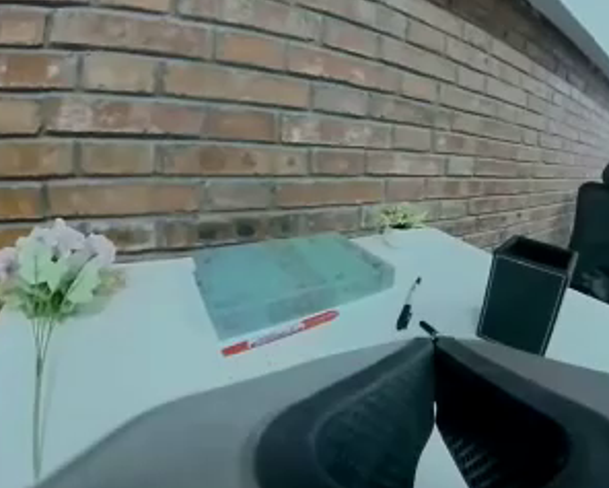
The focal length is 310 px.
| farther one between the spot at (433,373) and the marker located at (410,305) | marker located at (410,305) |
| farther one between the spot at (365,211) and the spot at (256,50) | spot at (365,211) |
| farther one between the spot at (268,285) and the spot at (278,71) | spot at (278,71) |
| farther one between the spot at (305,118) and the spot at (424,301) | spot at (305,118) |
| the marker located at (410,305) to the spot at (424,301) straight line (cm) | 4 |
| spatial distance the spot at (256,50) to the spot at (433,373) (cm) | 52 |
